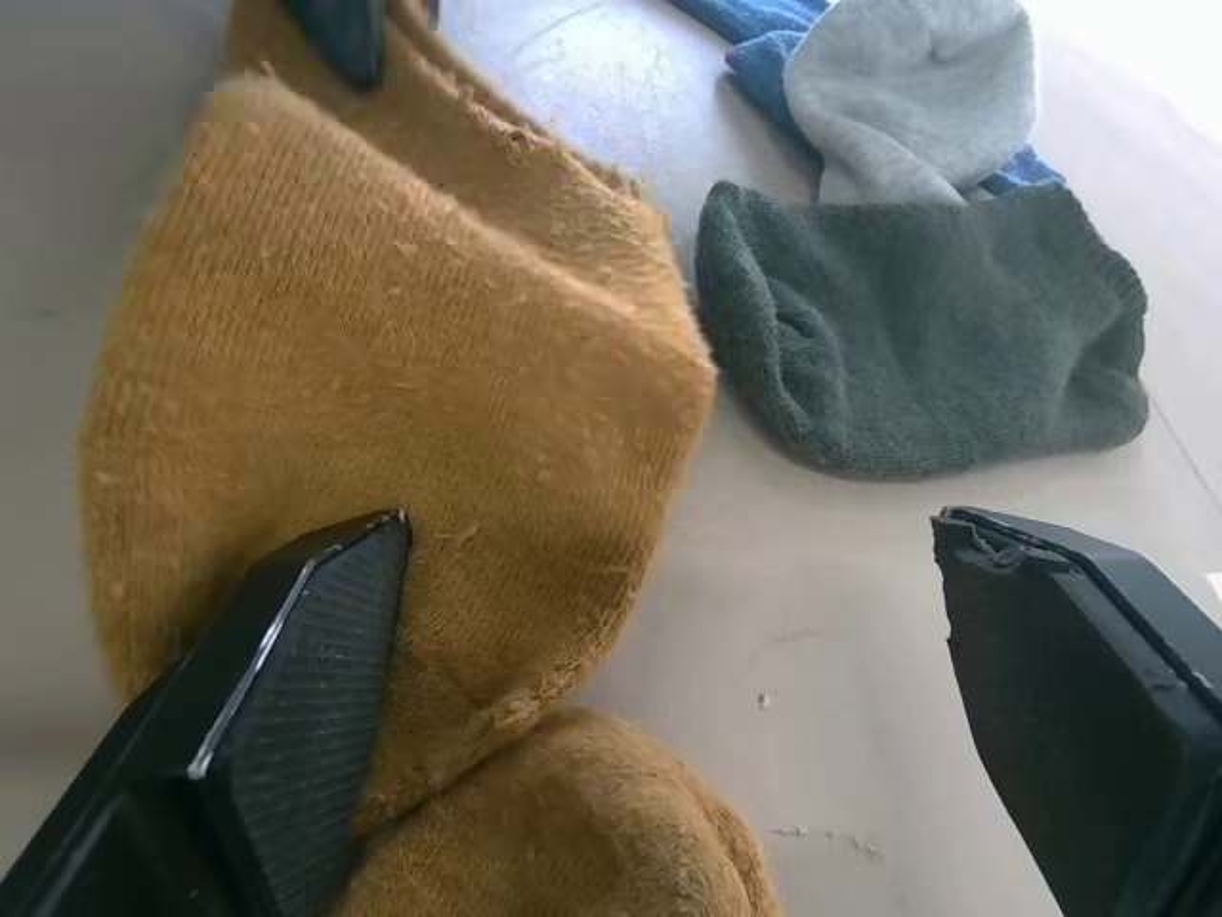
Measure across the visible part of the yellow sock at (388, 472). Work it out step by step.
Actual span ≈ 7.3 cm
Opposite edges: (82, 508), (699, 436)
Span in the image = √((699 - 82)² + (508 - 436)²) = 621 px
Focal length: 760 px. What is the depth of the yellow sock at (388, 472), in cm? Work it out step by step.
Distance from the camera = focal length · actual span / span in the image = 760 · 7.3 / 621 = 8.9 cm
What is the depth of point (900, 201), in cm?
20.7
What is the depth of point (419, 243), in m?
0.10
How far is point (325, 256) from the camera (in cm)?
9.0
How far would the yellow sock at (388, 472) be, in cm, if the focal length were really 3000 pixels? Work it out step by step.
Distance from the camera = focal length · actual span / span in the image = 3000 · 7.3 / 621 = 35.3 cm
